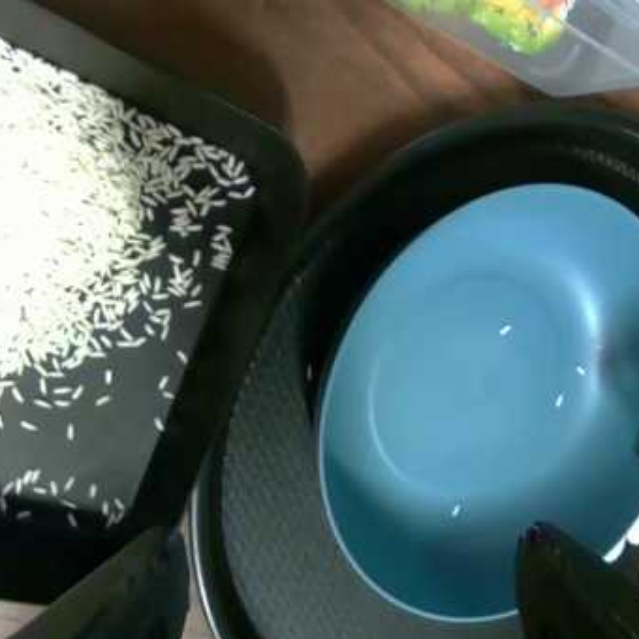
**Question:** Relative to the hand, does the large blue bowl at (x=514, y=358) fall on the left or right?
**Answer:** right

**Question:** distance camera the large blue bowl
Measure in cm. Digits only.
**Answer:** 31.7

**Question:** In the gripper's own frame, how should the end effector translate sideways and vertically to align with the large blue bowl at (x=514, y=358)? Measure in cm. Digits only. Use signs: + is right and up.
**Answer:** (8.3, -7.6)

